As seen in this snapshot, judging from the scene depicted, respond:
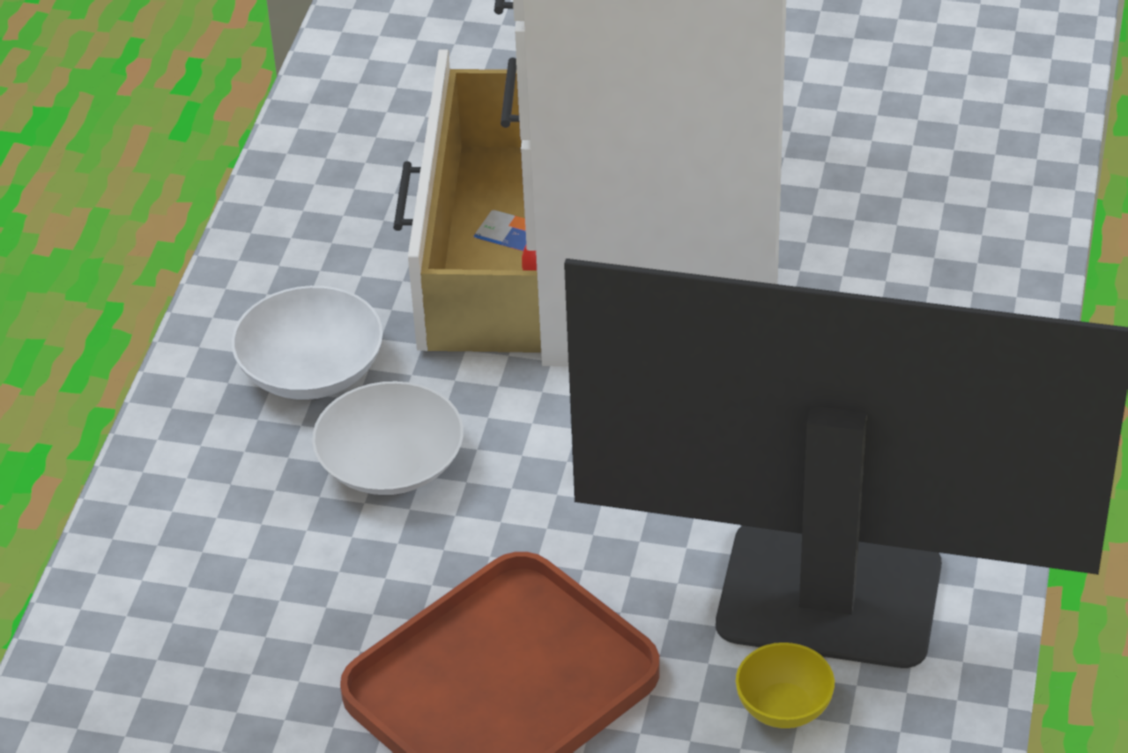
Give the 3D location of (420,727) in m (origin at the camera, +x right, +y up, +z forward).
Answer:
(-0.144, -0.352, 2.735)

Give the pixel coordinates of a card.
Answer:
(503, 230)

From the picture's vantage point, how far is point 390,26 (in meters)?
3.58

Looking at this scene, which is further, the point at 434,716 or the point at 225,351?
the point at 225,351

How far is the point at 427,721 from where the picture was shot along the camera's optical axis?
274.0 cm

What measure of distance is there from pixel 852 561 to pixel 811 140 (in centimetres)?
78.8

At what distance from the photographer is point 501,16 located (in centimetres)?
358.7

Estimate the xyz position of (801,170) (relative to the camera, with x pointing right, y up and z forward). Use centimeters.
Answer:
(29.1, 25.2, 334.2)

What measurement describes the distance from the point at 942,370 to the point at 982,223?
712 mm

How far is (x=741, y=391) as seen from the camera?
2.66 m

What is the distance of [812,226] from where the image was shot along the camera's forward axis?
3.27 metres

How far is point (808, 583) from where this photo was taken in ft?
9.17

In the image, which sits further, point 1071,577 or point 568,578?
point 1071,577

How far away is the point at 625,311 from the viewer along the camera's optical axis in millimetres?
2622

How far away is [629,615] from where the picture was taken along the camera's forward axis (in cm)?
283.6

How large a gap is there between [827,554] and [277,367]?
2.360 feet

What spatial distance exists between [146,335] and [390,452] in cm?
158.2

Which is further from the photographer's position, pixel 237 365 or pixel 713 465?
pixel 237 365
